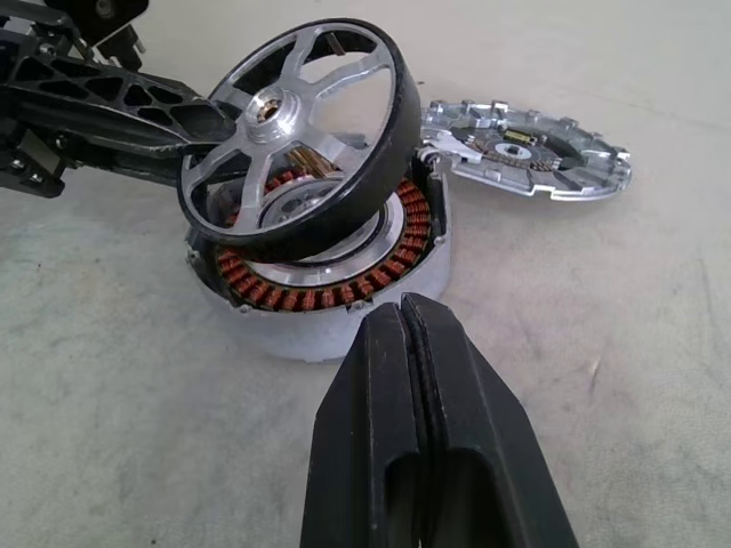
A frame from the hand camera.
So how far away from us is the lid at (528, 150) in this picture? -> 0.194m
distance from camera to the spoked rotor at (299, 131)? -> 0.137m
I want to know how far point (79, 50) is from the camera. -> 0.164m
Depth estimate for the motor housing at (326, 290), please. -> 0.142m
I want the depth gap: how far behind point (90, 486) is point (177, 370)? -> 0.022m
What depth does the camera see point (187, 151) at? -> 0.143m
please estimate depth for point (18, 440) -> 0.148m
